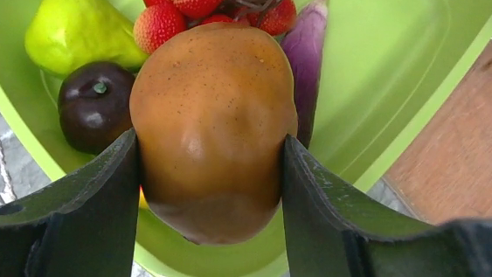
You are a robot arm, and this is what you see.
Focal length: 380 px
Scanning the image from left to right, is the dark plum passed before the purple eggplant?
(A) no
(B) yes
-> B
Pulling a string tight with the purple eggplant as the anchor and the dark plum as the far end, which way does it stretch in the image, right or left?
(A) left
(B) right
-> A
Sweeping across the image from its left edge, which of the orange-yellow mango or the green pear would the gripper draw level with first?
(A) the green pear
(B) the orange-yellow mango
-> A
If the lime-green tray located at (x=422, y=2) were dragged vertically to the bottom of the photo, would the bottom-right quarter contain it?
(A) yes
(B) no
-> A
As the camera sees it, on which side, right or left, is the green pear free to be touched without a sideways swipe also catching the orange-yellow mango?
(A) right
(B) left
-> B
